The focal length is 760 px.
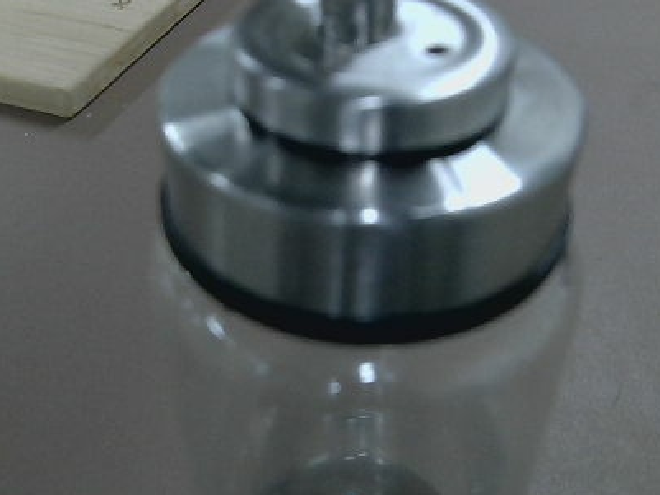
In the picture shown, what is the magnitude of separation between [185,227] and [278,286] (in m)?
0.014

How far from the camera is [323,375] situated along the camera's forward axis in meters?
0.168

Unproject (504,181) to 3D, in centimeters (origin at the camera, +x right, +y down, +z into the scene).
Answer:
(2.3, -0.9, 9.8)

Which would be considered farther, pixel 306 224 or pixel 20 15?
pixel 20 15

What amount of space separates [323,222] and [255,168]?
1.0 cm

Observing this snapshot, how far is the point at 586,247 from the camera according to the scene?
0.309 metres

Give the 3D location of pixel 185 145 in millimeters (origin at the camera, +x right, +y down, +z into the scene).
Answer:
(-17, -12, 89)

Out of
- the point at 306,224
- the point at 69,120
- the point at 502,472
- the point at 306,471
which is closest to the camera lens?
the point at 306,224

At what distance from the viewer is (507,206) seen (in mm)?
111

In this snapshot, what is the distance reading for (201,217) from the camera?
3.47 inches

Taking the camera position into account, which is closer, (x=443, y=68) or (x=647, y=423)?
(x=443, y=68)

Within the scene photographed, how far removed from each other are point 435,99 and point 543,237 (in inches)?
4.89

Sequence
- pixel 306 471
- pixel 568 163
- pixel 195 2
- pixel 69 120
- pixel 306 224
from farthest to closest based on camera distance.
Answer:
pixel 195 2 → pixel 69 120 → pixel 568 163 → pixel 306 471 → pixel 306 224

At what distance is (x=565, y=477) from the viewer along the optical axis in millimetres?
234

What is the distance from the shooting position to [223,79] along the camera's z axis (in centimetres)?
9.4

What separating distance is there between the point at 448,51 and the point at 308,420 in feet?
0.341

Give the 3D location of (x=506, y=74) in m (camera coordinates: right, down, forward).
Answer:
(0.022, -0.022, 0.094)

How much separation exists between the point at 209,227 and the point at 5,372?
20.4 cm

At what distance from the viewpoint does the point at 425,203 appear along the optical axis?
0.276 feet

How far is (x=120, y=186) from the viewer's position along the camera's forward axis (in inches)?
13.23

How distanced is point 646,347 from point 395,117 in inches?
8.77

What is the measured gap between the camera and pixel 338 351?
16.5cm

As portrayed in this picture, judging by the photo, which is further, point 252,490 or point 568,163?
point 568,163
